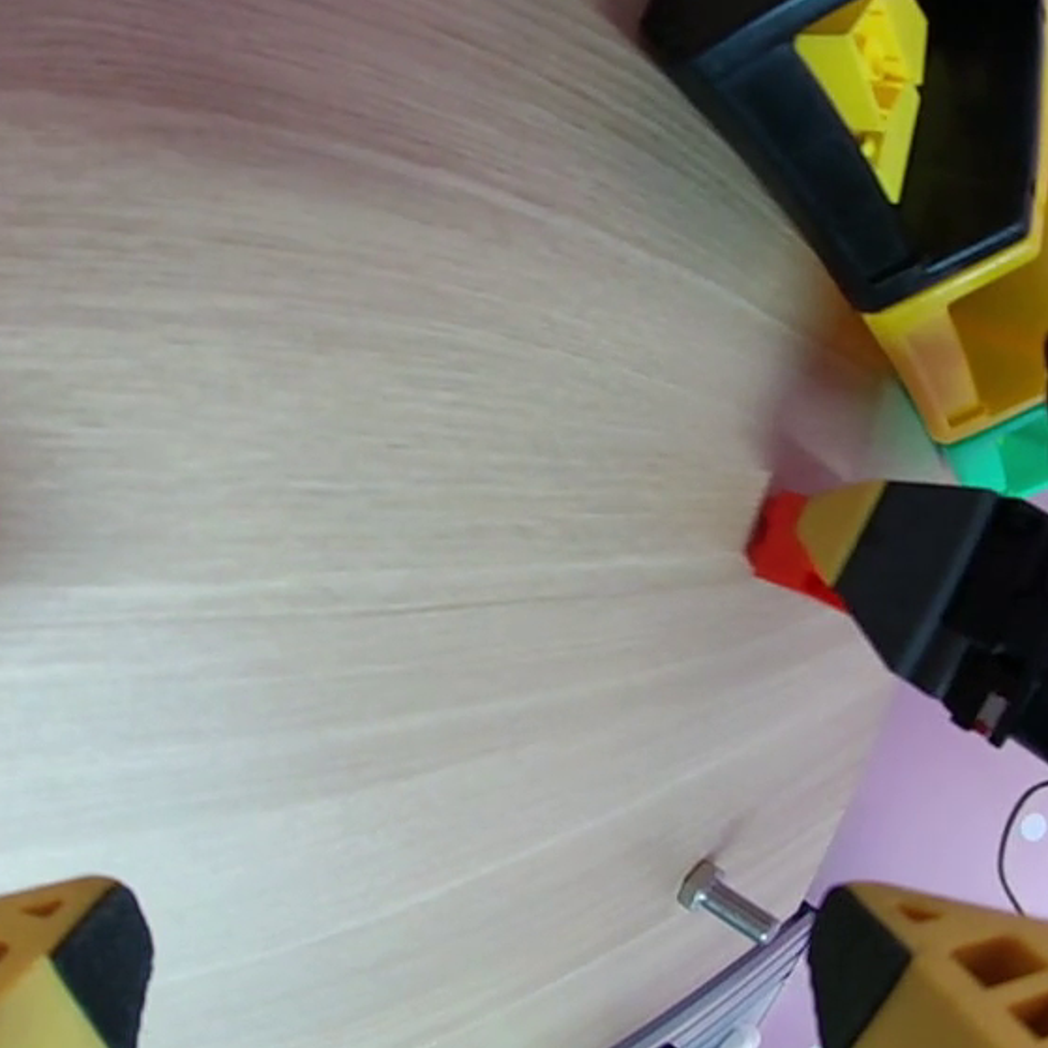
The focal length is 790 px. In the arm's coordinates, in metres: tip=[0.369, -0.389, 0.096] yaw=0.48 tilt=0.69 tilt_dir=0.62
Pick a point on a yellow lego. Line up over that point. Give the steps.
Yellow lego: at (865, 49)
Where the gripper would land: (212, 669)
Error right in the image: about 0.165 m
Error up in the image: about 0.146 m
Image right, in the arm's axes = (cos(yaw), sin(yaw)) = (cos(0.48), sin(0.48)) = (0.887, 0.462)
Image up, in the arm's axes = (-sin(yaw), cos(yaw)) = (-0.462, 0.887)
Move = error right * image right + error up * image up = 0.165 * (0.887, 0.462) + 0.146 * (-0.462, 0.887) = (0.079, 0.206) m
Goal = tip + move = (0.369, -0.389) + (0.079, 0.206) = (0.448, -0.183) m
Distance to move = sqrt(0.079^2 + 0.206^2) = 0.221 m
Lined up before the move (within 0.02 m)? 0.221 >= 0.02, so no
